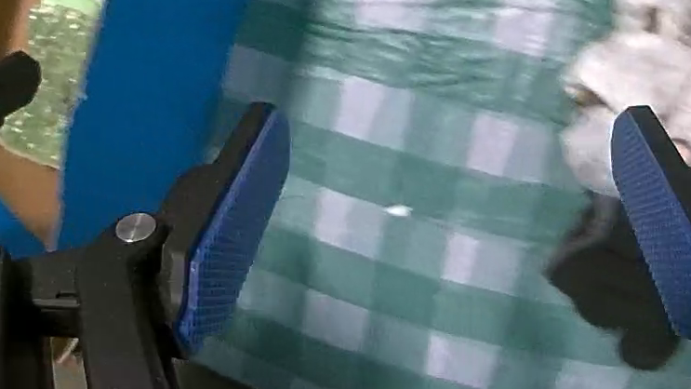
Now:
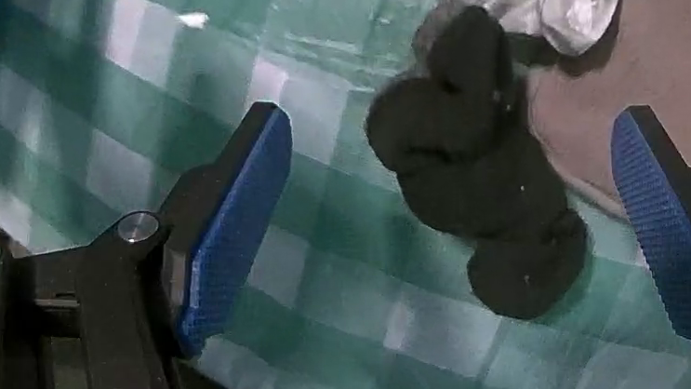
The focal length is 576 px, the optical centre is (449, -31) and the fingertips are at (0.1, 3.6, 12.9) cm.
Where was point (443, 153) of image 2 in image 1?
[614, 289]
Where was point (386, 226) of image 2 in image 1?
[554, 327]
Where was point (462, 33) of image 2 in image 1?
[612, 217]
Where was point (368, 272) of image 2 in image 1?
[541, 357]
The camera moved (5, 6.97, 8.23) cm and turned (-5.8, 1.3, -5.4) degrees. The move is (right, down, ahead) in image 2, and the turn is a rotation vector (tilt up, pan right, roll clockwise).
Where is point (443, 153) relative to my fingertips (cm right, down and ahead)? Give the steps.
Match in image 1: (614, 289)
Lens distortion: too large to triangulate
Depth by eye: about 13.2 cm
Right of the camera: about -0.1 cm
Down from the camera: about 4.4 cm
Offset = (right, down, depth) - fingertips = (-0.1, 4.4, 13.2) - (0.1, 3.6, 12.9) = (-0.2, 0.8, 0.3) cm
Between the fingers? yes
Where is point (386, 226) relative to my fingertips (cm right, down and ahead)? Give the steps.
Match in image 1: (554, 327)
Lens distortion: too large to triangulate
Depth by eye: about 17.4 cm
Right of the camera: about -2.1 cm
Down from the camera: about 8.4 cm
Offset = (right, down, depth) - fingertips = (-2.1, 8.4, 17.4) - (0.1, 3.6, 12.9) = (-2.2, 4.8, 4.5) cm
Between the fingers? no
